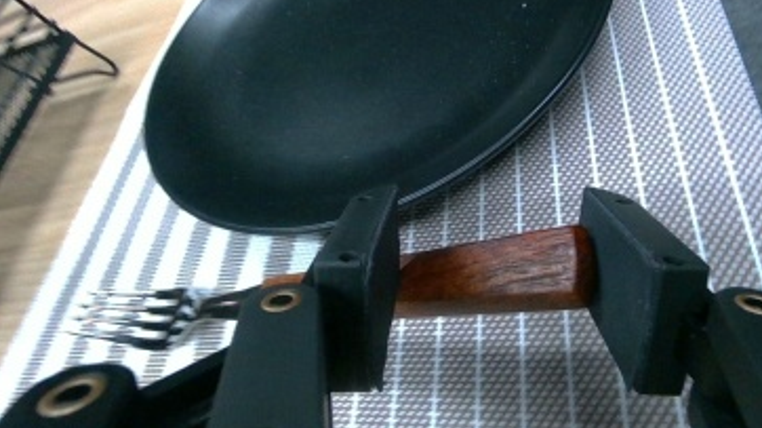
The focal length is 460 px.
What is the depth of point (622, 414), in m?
0.115
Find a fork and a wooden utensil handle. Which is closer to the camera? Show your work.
Fork: at (144, 321), depth ≈ 18.3 cm
Wooden utensil handle: at (523, 273), depth ≈ 9.2 cm
Compare the depths: 9.2 < 18.3
Closer: wooden utensil handle
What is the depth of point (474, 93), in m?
0.173
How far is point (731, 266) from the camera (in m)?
0.123
